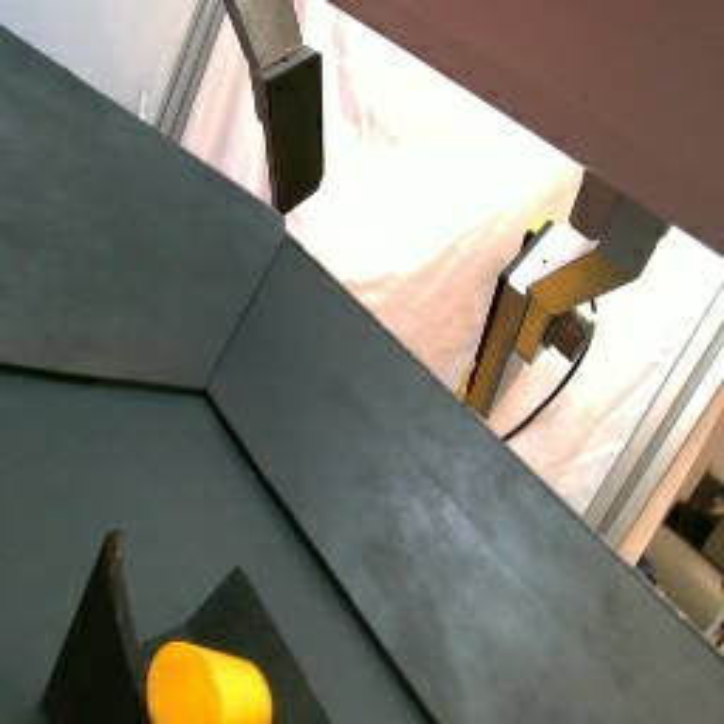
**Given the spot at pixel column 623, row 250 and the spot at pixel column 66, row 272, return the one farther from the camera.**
The spot at pixel column 66, row 272.

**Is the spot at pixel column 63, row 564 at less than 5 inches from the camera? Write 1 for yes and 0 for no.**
0

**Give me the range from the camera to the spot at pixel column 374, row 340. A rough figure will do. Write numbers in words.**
Twenty-one inches.

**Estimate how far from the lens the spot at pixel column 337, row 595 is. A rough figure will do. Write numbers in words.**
Fifteen inches.

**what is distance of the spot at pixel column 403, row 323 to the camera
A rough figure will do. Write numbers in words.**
Twenty-four inches.

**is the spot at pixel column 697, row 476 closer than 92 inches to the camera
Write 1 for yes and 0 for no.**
0

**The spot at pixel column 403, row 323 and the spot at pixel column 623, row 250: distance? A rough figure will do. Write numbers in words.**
Twenty-one inches.

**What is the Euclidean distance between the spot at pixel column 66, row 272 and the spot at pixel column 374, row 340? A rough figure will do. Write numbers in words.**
Twelve inches.

